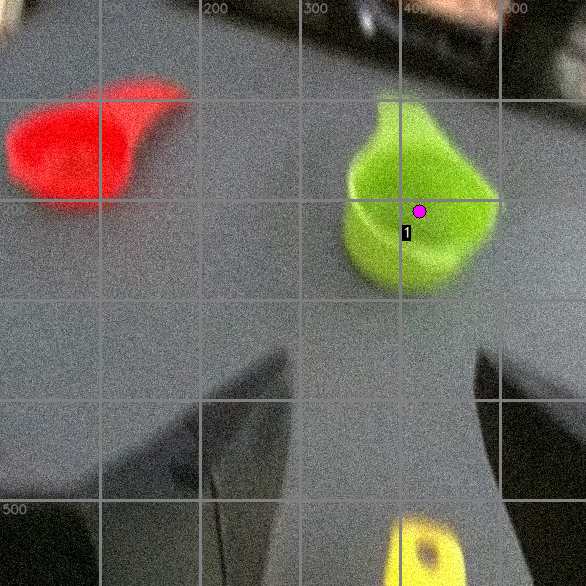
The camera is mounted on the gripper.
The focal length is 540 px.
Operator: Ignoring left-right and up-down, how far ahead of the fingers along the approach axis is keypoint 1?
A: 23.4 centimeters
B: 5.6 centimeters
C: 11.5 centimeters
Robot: A
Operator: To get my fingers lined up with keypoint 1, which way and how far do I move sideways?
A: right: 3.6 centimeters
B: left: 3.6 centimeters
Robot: A
